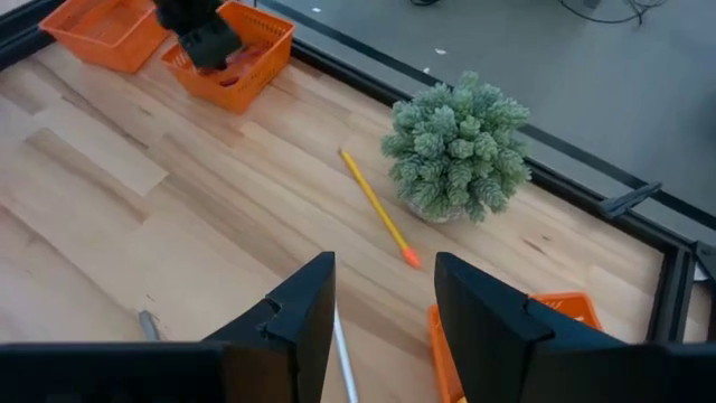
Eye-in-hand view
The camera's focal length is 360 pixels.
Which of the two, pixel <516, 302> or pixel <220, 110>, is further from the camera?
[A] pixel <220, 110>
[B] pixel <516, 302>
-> A
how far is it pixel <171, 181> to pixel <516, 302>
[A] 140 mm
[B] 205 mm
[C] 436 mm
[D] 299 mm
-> C
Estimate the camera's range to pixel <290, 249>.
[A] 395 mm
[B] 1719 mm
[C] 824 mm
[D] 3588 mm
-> A
